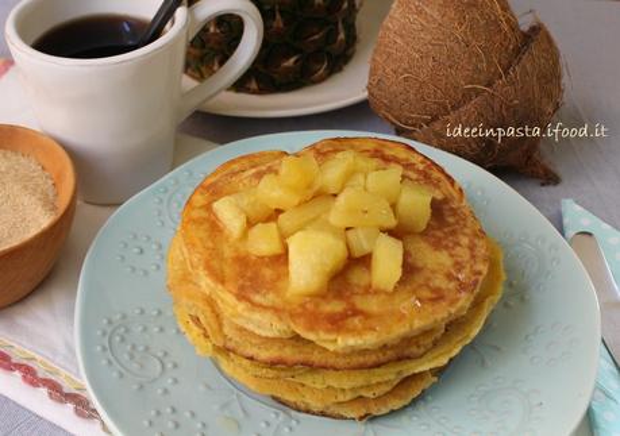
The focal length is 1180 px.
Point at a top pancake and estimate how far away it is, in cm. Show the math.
Position in the image: (345, 303)
Opposite edges: (185, 254), (488, 265)
Size in pixels = √((488 - 185)² + (265 - 254)²) = 303 px
Actual size ≈ 12.1 cm
Depth = focal length × actual size / size in pixels = 1180 × 12.1 / 303 = 47.1 cm
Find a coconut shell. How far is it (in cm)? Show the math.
Position in the image: (508, 111)
Opposite edges: (463, 157), (558, 53)
Size in pixels = √((558 - 463)² + (157 - 53)²) = 141 px
Actual size ≈ 7.2 cm
Depth = focal length × actual size / size in pixels = 1180 × 7.2 / 141 = 60.3 cm
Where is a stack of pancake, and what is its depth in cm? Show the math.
Position in the image: (349, 316)
Opposite edges: (173, 297), (500, 294)
Size in pixels = √((500 - 173)² + (297 - 294)²) = 327 px
Actual size ≈ 13.0 cm
Depth = focal length × actual size / size in pixels = 1180 × 13.0 / 327 = 46.9 cm
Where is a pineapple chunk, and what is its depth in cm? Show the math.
Position in the image: (314, 261)
Opposite edges: (297, 296), (327, 232)
Size in pixels = √((327 - 297)² + (296 - 232)²) = 71 px
Actual size ≈ 2.7 cm
Depth = focal length × actual size / size in pixels = 1180 × 2.7 / 71 = 44.9 cm
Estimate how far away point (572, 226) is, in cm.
58.1
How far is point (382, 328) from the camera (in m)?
0.451
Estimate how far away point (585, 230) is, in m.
0.578
